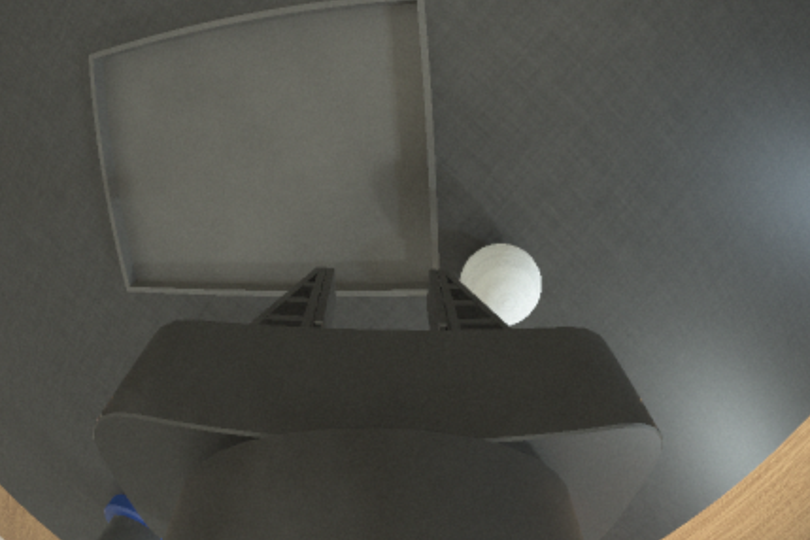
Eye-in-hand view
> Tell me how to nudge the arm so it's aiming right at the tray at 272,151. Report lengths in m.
Left: 0.056 m, then up: 0.018 m
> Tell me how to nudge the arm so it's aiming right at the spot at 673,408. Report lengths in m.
Right: 0.202 m, then down: 0.138 m
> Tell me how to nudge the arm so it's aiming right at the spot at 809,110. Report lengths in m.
Right: 0.264 m, then up: 0.068 m
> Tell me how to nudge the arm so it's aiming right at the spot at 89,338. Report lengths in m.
Left: 0.220 m, then down: 0.120 m
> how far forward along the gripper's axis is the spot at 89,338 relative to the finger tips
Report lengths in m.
0.101 m
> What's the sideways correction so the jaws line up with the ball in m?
Right: 0.054 m
